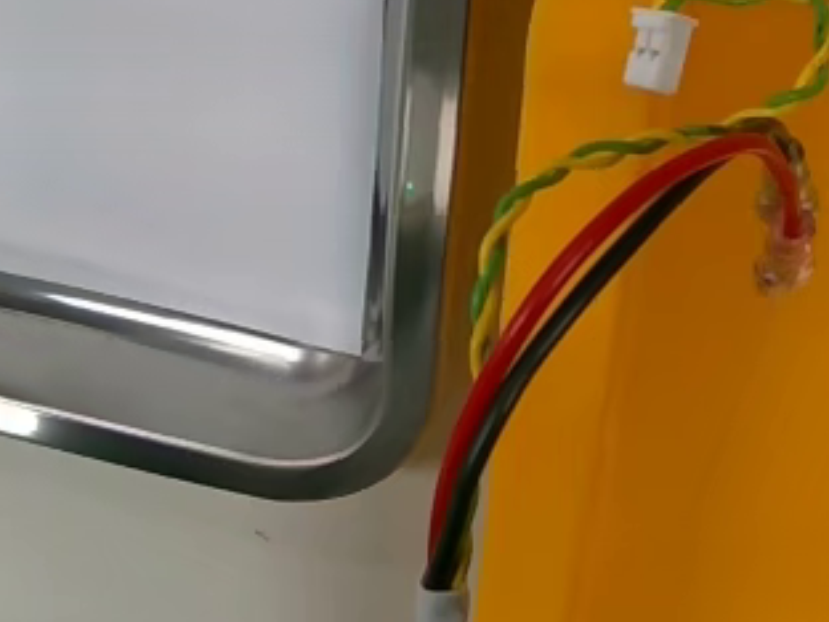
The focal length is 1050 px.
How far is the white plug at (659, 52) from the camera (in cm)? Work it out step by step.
True size ≈ 1.0 cm
Opposite edges: (653, 91), (666, 13)
Size in the image = sqrt((666 - 653)^2 + (91 - 13)^2) = 79 px
Distance from the camera = focal length * true size / size in the image = 1050 * 1.0 / 79 = 13.3 cm
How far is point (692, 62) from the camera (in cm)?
20.3
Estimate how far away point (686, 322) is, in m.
0.223
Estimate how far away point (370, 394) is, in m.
0.225
